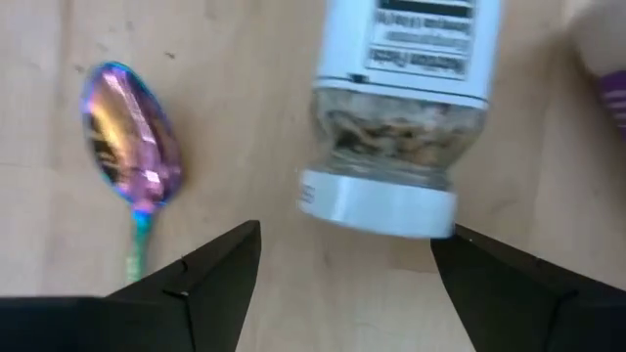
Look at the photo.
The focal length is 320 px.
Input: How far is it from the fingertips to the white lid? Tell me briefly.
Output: The gap is 3.8 cm.
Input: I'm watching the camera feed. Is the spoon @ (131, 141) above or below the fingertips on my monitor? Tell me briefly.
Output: The spoon @ (131, 141) appears above the fingertips in the photo.
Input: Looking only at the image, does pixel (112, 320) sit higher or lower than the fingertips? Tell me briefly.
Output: Pixel (112, 320) is lower in the image.
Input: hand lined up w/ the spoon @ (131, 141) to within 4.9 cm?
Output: no
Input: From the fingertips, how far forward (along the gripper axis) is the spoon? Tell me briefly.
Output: 1.0 cm along the approach axis.
